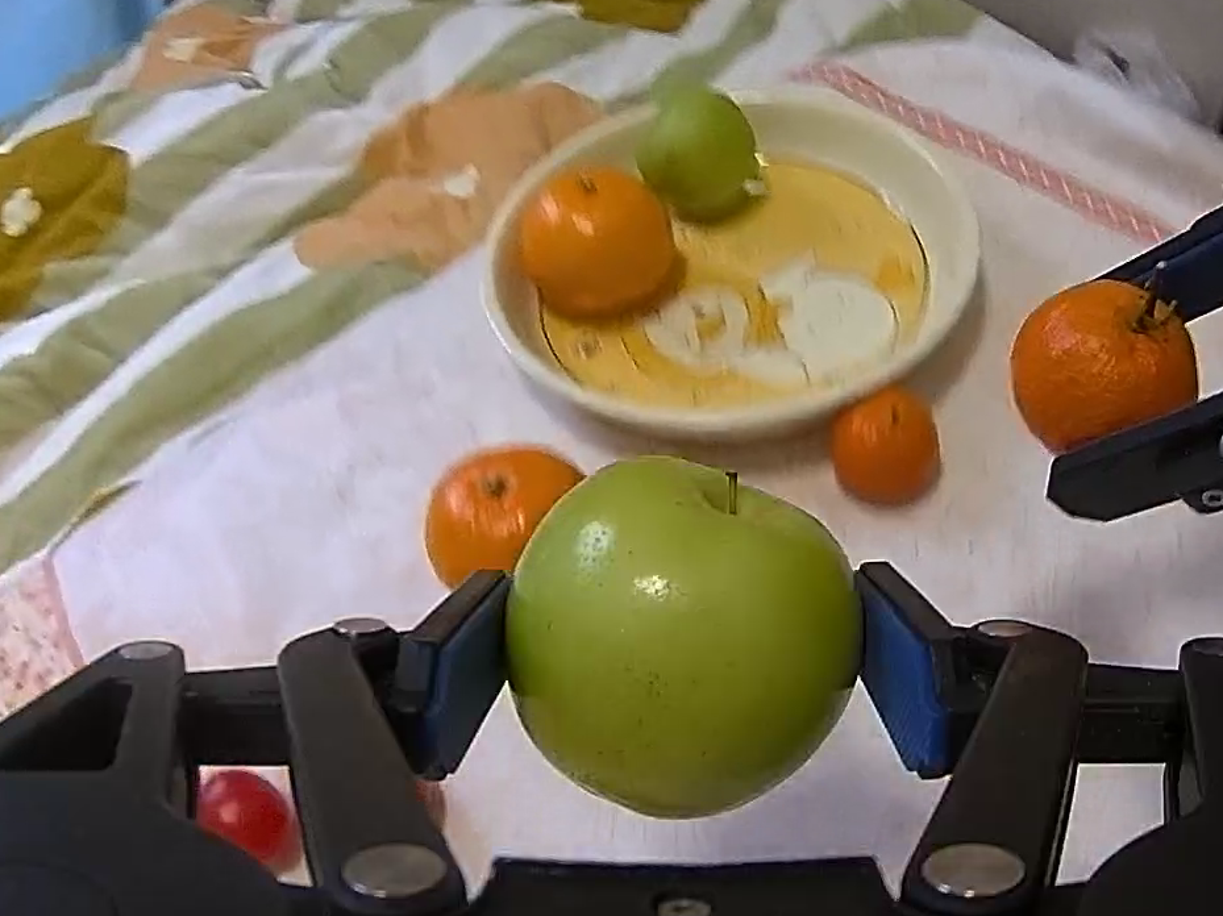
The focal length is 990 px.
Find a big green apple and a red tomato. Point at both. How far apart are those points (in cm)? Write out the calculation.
Big green apple: at (682, 640), depth ≈ 11.9 cm
Red tomato: at (248, 817), depth ≈ 25.3 cm
Gap in the image plane ≈ 16.7 cm
Depth gap = 25.3 - 11.9 = 13.4 cm
Distance = √(gap in the image plane² + depth gap²) = √(16.7² + 13.4²) = 21.4 cm
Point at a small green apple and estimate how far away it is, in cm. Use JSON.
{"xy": [698, 136], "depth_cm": 40.4}
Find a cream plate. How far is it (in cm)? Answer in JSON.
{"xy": [945, 245], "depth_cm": 38.1}
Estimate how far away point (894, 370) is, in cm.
32.3
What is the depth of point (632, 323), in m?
0.394
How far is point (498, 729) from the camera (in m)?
0.288
